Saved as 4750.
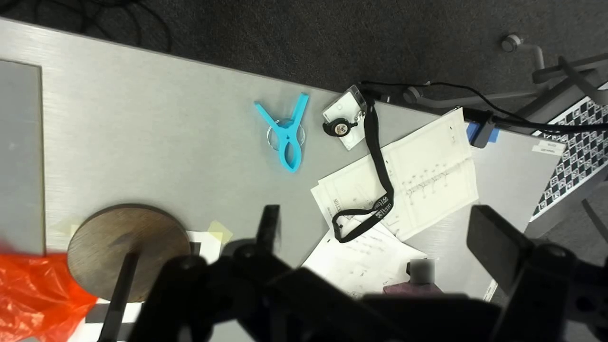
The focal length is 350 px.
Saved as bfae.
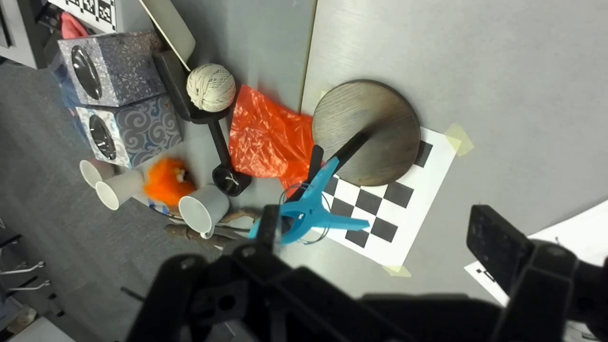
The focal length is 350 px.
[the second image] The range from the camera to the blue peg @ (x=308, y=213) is 321 mm.
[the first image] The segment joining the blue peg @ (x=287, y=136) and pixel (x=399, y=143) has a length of 202 mm.
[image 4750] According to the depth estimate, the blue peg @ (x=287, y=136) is 526 mm from the camera.
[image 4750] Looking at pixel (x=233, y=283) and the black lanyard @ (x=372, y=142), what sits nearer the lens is pixel (x=233, y=283).
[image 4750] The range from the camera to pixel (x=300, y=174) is 586 mm.
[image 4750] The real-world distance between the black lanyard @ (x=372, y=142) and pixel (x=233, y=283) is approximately 479 mm.
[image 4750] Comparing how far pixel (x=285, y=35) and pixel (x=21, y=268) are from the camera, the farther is pixel (x=285, y=35).
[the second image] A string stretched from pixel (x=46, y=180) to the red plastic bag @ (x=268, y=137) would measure 3522 mm.
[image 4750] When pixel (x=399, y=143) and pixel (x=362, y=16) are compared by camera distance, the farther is pixel (x=362, y=16).
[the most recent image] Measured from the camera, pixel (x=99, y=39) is 558 mm away.
